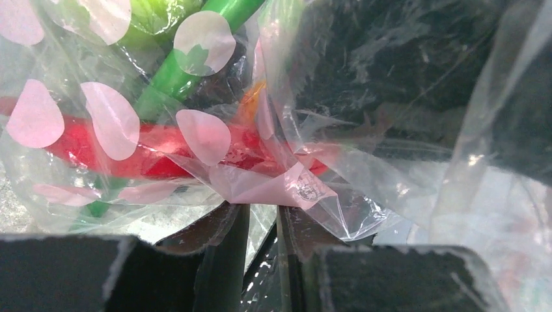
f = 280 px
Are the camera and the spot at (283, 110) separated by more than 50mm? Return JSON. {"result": true}
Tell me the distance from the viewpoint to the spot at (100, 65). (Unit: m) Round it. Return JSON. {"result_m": 0.12}
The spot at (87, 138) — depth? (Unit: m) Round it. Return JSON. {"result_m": 0.11}
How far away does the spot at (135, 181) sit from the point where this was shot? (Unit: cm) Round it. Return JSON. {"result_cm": 12}
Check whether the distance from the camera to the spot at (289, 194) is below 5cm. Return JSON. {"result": false}
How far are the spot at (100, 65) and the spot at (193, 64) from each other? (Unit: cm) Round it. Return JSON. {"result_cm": 4}
